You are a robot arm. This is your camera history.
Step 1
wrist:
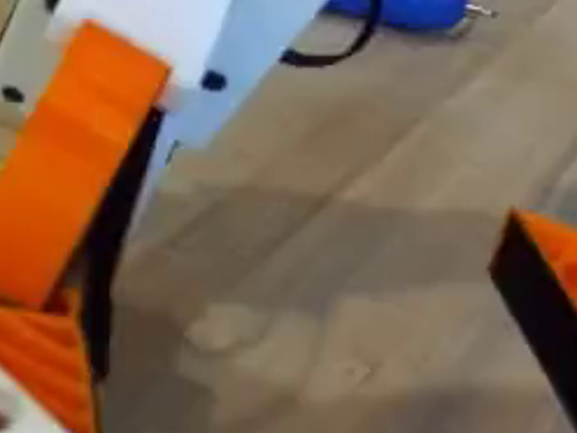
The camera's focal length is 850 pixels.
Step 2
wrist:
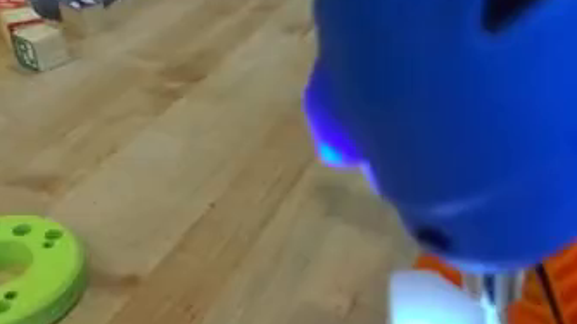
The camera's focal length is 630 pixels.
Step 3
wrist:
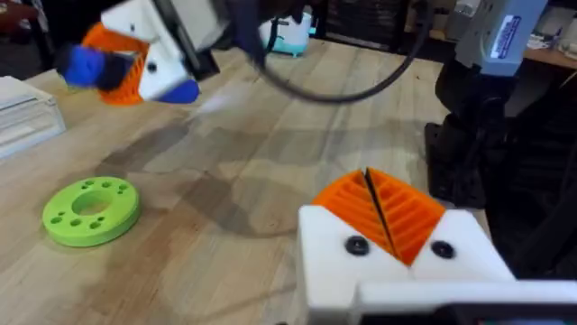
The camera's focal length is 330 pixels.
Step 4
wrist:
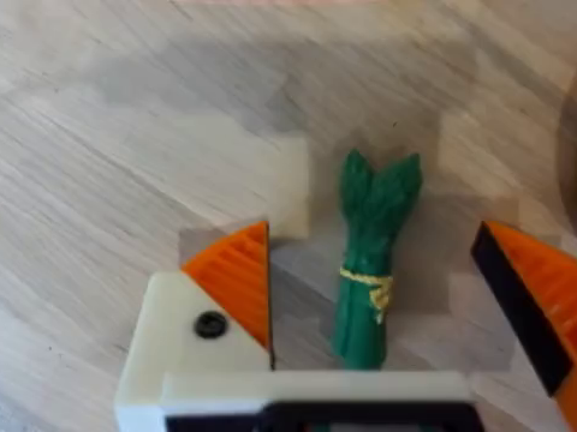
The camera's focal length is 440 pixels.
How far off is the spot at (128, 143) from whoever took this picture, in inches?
7.6 inches
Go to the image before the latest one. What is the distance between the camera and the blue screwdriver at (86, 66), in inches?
12.0 inches
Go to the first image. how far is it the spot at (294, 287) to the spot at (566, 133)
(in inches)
10.7 inches
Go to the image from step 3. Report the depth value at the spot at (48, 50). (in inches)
94.6 inches
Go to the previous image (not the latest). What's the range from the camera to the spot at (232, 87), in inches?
25.2 inches
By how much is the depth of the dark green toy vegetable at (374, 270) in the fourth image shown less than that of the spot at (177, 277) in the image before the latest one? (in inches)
4.7 inches
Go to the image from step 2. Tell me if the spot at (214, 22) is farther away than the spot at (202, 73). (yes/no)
yes
